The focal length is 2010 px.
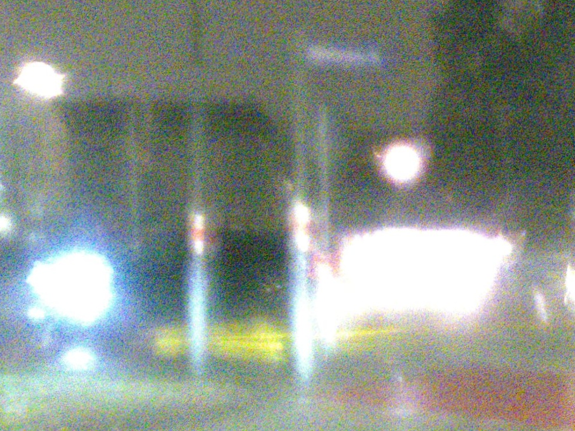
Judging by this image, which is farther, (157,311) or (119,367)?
(157,311)

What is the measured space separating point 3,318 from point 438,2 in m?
10.4

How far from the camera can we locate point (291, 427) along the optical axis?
15.4m

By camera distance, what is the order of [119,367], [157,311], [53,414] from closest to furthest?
[53,414] → [119,367] → [157,311]

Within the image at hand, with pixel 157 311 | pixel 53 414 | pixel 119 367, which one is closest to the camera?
pixel 53 414

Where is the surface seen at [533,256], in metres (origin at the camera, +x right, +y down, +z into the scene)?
(7.89, 1.32, 64.27)

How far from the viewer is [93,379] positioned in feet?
60.7

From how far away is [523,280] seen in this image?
6433 centimetres

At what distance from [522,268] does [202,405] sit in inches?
1906

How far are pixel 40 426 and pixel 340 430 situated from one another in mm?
2329

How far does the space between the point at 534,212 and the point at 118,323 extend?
123ft

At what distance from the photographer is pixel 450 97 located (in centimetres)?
3759

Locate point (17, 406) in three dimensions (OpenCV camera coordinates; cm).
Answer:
(-204, 143, 1528)

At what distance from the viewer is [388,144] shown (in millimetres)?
37717

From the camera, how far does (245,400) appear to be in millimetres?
17347

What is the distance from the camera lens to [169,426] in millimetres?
15458

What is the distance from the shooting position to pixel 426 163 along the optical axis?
37675 mm

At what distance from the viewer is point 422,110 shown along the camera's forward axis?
37678mm

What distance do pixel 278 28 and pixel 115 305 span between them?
7.90 m

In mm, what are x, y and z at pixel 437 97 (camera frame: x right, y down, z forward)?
(2811, -2202, 37652)

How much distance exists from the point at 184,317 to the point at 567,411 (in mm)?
12310

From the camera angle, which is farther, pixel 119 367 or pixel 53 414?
pixel 119 367
